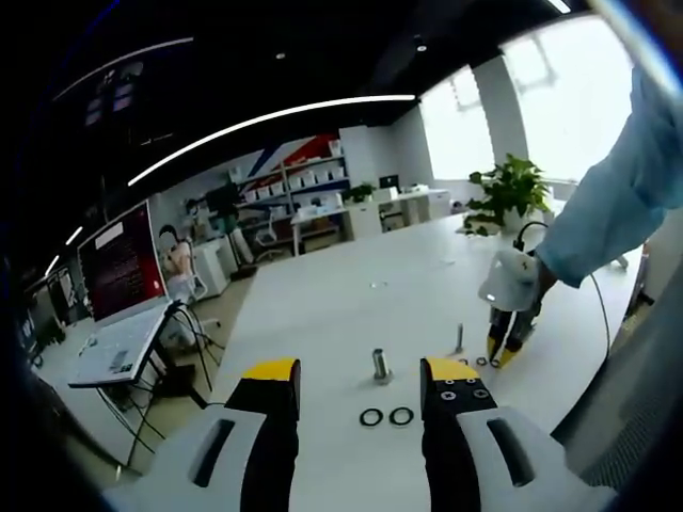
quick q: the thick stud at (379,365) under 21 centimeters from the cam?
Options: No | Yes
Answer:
No
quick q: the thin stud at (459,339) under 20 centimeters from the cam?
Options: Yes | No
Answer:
No
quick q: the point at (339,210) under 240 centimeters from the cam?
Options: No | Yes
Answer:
No
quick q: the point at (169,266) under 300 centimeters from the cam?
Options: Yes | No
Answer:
Yes
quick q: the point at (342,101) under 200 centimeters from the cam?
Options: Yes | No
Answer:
No
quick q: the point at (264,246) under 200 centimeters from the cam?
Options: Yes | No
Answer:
No
